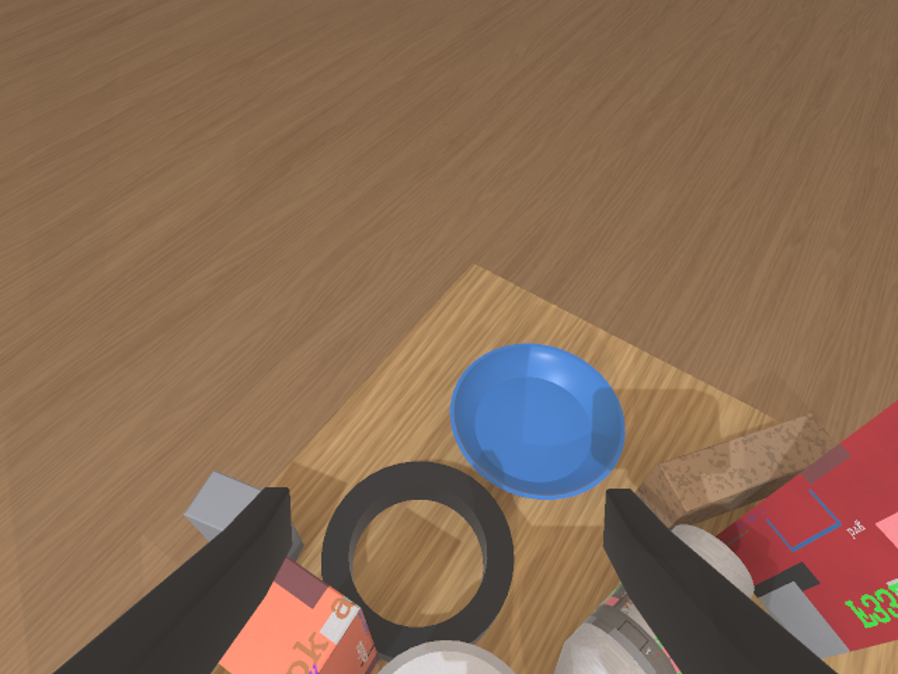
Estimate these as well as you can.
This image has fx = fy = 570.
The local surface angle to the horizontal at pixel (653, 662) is 16 degrees.
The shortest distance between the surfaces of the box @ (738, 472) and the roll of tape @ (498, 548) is 9 centimetres.
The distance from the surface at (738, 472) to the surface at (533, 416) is 13 centimetres.
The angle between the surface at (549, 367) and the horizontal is 43 degrees.
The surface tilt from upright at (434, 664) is 90 degrees.
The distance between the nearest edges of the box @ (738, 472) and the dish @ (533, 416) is 2 centimetres.
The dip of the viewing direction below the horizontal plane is 54 degrees.
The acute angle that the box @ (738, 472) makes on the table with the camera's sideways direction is 19 degrees.
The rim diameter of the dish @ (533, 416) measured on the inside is 11 centimetres.
